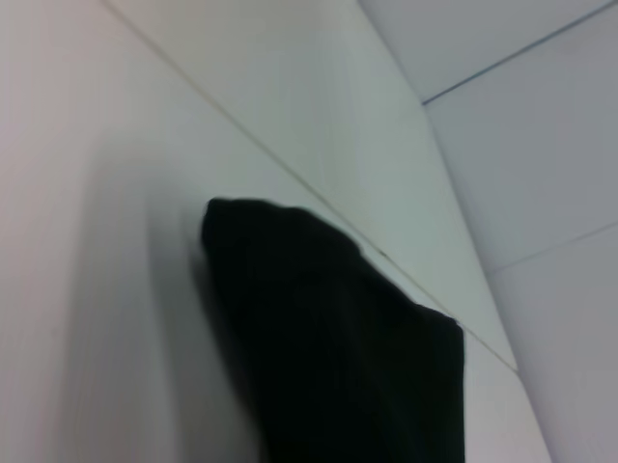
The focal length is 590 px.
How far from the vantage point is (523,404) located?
75.7cm

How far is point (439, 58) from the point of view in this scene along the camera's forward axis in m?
0.98

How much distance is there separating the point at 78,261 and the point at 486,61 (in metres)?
0.93

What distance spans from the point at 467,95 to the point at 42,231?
0.93 metres

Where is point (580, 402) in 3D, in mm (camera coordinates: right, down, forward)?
(362, 220, 774)

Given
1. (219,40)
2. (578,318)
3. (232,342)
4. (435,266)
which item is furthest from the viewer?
(578,318)

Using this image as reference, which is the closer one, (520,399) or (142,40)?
(142,40)

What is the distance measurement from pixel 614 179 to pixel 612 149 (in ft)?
0.16

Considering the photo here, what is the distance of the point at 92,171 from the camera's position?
223mm

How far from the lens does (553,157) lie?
2.947 ft

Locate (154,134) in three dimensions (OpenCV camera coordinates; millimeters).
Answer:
(-68, -46, 270)

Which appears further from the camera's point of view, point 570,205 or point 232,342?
point 570,205

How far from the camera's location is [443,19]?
933 millimetres

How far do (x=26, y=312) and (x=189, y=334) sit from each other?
71mm

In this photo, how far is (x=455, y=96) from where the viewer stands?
1.02 m

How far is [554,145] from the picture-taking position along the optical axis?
0.90 m

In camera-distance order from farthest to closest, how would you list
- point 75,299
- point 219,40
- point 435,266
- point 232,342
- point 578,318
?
point 578,318
point 435,266
point 219,40
point 232,342
point 75,299

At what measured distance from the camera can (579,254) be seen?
32.85 inches

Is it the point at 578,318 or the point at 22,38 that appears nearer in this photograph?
the point at 22,38

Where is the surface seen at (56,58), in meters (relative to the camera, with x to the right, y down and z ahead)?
(-0.096, -0.069, 0.233)

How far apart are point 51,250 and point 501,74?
0.94 metres

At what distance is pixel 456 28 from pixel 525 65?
0.436 ft

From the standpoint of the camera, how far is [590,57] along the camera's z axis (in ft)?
3.01
